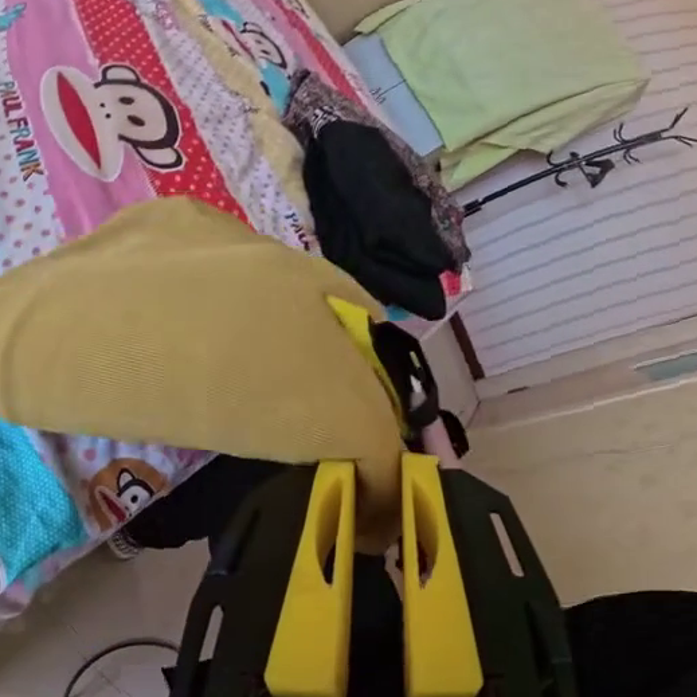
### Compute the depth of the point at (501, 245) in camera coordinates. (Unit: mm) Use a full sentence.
The point at (501, 245) has a depth from the camera of 2322 mm.

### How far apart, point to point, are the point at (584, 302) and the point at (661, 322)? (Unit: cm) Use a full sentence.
The actual distance between the point at (584, 302) and the point at (661, 322) is close to 53.9 cm.

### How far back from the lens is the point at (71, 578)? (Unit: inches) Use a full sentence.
The distance from the camera to the point at (71, 578) is 23.2 in.

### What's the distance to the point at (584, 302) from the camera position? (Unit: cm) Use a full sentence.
Measured from the camera, the point at (584, 302) is 220.6 cm away.

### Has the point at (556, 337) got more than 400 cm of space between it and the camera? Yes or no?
No.

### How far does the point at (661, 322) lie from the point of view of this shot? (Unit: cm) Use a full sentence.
The point at (661, 322) is at a depth of 198.3 cm.

